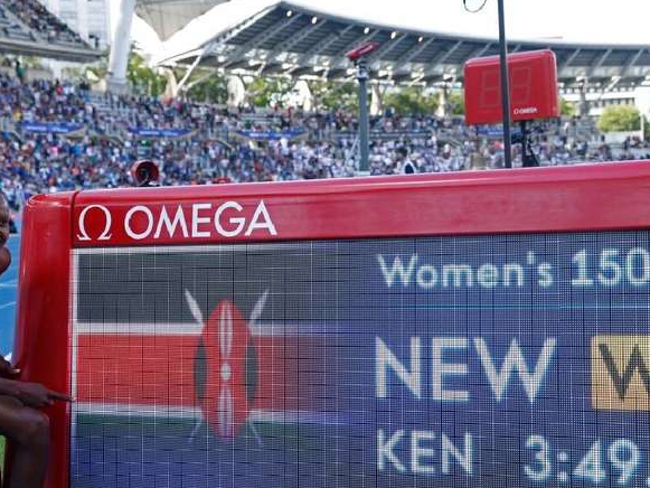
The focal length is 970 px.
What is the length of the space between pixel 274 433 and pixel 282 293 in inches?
18.2

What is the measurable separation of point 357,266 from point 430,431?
22.2 inches

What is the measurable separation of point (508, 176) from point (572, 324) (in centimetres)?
48

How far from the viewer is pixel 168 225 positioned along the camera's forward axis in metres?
3.36

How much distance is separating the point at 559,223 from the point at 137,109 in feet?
166

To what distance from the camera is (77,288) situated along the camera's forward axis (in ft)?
11.5

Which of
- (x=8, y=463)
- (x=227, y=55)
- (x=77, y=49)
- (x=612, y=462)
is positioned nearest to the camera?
(x=612, y=462)

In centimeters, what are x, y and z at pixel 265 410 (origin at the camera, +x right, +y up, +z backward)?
(-20, -55, -318)

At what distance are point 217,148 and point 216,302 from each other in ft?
160

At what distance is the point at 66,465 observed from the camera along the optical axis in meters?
3.49

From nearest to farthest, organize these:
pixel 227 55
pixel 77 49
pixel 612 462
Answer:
pixel 612 462
pixel 77 49
pixel 227 55

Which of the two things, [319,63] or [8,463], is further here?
[319,63]

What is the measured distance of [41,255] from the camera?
3580 mm

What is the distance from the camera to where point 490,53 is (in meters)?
70.5

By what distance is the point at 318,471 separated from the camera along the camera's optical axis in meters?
3.09

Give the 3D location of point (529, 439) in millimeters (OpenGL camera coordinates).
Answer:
(605, -577, -2844)

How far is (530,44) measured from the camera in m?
63.8

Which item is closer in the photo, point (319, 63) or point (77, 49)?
point (77, 49)

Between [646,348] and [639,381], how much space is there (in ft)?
0.31

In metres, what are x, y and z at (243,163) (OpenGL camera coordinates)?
(-4.39, 4.29, -52.13)

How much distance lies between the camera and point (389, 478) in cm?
300

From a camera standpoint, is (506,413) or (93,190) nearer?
(506,413)

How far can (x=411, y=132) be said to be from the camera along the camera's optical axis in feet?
208
